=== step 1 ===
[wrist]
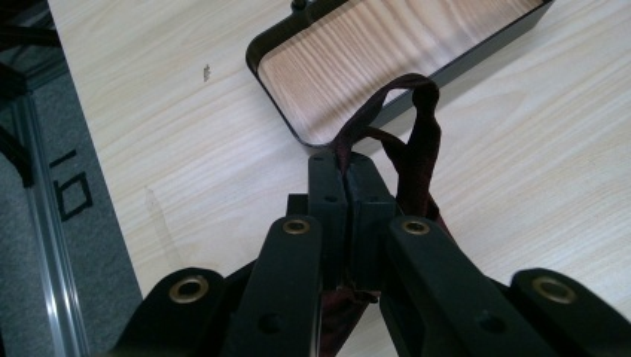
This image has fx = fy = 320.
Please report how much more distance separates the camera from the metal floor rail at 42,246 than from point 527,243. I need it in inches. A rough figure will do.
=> 31
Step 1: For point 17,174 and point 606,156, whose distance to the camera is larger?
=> point 17,174
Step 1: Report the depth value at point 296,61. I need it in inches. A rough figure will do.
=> 9
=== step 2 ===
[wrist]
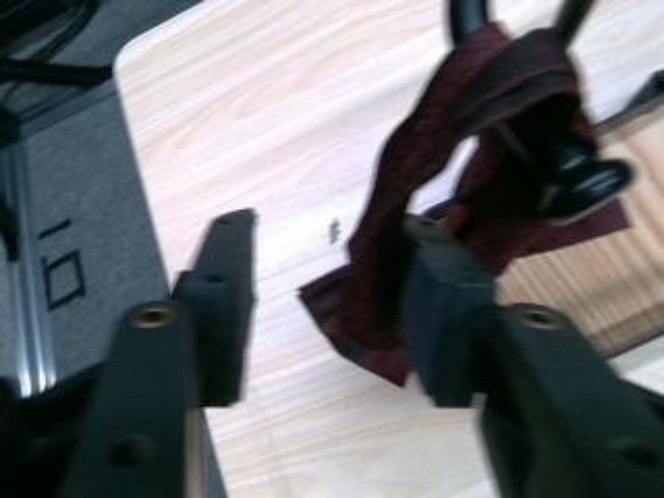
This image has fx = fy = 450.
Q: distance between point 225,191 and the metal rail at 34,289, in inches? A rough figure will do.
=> 40
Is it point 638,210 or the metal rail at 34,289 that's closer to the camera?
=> point 638,210
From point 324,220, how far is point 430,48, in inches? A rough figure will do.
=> 5
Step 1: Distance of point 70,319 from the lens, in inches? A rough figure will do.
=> 36
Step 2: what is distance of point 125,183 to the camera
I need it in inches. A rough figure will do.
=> 42
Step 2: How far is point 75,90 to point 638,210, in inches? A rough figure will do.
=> 53
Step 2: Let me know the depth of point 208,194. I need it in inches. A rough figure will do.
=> 12
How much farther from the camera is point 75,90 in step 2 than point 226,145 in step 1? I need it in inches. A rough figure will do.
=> 37
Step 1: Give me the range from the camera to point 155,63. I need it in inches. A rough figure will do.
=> 11
